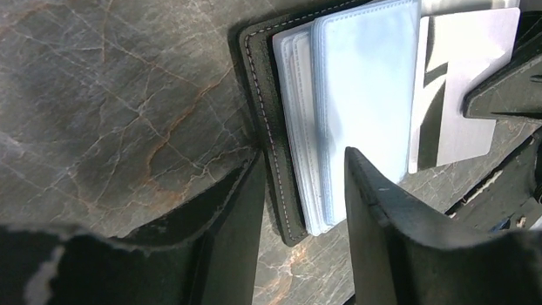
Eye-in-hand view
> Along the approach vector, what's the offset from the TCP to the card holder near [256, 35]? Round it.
About 2 cm.
